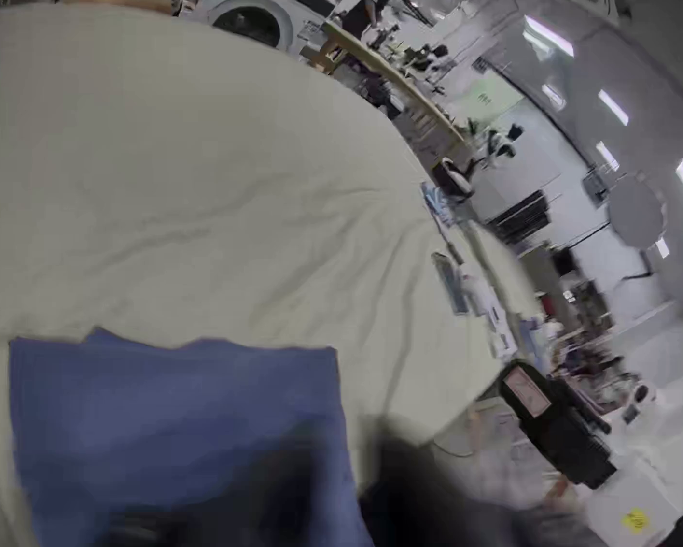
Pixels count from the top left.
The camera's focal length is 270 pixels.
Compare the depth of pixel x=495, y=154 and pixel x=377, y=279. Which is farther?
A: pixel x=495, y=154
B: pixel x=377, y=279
A

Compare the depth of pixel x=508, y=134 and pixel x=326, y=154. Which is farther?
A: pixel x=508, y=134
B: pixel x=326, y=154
A

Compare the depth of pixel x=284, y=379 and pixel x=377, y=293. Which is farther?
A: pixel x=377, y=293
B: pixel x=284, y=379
A

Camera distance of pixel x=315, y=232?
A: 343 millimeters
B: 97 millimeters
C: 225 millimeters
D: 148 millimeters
A

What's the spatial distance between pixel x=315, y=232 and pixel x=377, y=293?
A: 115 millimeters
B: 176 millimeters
A

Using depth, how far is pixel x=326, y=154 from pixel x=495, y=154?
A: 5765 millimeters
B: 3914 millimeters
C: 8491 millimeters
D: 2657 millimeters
B

